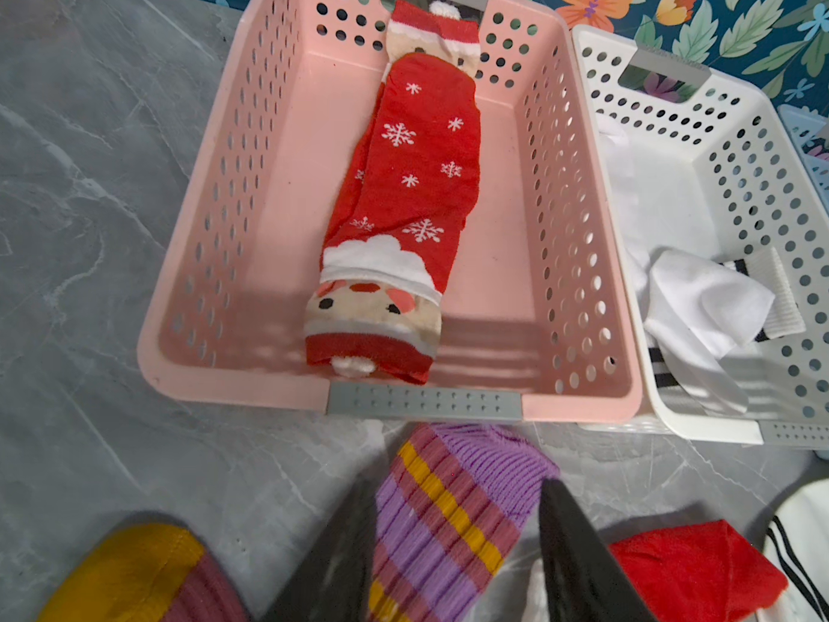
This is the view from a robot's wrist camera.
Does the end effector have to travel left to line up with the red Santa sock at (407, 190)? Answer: yes
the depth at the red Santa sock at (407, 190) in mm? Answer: By my estimate, the red Santa sock at (407, 190) is 278mm from the camera.
